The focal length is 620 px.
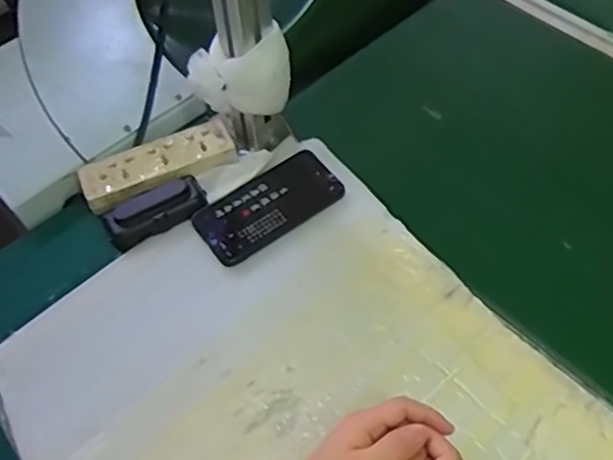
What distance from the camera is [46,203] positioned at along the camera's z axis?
69.0cm

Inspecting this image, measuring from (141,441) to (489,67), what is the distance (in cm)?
55.4

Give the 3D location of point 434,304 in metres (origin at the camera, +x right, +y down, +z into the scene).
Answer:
(0.123, 0.072, 0.601)

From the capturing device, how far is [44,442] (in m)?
0.55

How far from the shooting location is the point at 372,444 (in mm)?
465

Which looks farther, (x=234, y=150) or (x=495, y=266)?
(x=495, y=266)

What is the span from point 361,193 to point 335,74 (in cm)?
20.7

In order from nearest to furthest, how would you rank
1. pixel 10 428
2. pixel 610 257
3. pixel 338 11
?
pixel 10 428 < pixel 610 257 < pixel 338 11

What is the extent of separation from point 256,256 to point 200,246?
2.31 inches

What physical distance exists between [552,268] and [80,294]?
0.55 metres

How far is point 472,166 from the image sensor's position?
0.76 m

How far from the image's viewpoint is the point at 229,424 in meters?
0.55

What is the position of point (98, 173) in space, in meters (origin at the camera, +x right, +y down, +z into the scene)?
(-0.227, -0.062, 0.680)

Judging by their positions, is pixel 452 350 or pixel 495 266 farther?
pixel 495 266

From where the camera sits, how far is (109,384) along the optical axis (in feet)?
1.89

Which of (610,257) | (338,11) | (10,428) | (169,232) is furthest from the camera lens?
(338,11)

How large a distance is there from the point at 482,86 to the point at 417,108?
80mm

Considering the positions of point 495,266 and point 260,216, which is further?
point 495,266

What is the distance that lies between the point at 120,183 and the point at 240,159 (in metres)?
0.13

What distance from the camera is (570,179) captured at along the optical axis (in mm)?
747

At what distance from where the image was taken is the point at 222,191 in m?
0.69

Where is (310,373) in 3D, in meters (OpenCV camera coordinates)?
(0.004, 0.131, 0.571)

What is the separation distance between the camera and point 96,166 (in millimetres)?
686
